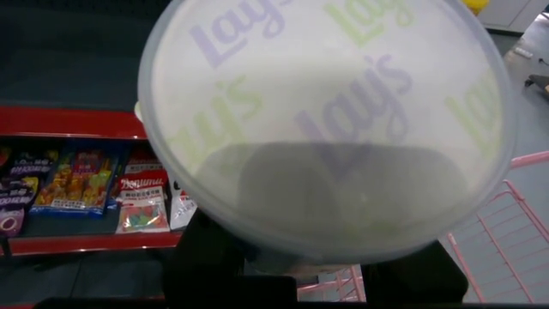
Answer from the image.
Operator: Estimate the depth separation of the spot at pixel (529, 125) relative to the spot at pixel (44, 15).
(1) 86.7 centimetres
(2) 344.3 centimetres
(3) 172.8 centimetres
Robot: (3) 172.8 centimetres
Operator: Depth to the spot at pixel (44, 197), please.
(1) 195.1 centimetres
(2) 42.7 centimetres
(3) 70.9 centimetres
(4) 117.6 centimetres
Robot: (3) 70.9 centimetres
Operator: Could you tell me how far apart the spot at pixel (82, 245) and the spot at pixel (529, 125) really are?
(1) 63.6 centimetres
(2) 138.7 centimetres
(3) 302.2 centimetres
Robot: (3) 302.2 centimetres
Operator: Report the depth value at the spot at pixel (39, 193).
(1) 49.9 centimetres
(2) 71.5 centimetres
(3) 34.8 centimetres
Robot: (2) 71.5 centimetres
